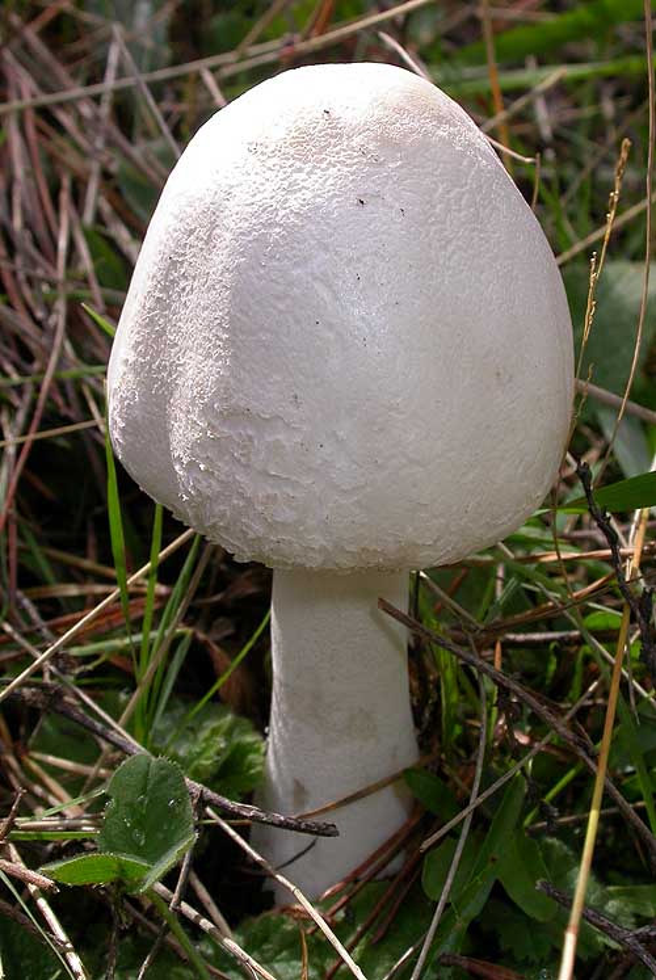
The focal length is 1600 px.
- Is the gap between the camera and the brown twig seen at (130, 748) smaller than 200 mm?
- No.
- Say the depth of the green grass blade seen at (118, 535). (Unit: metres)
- 0.279 m.
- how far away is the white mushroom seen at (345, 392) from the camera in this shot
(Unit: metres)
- 0.224 m.
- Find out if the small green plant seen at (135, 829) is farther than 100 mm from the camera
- Yes.
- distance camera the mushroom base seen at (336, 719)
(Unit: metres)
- 0.276 m.
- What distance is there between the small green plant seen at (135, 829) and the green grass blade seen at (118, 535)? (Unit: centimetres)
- 5.4 cm.
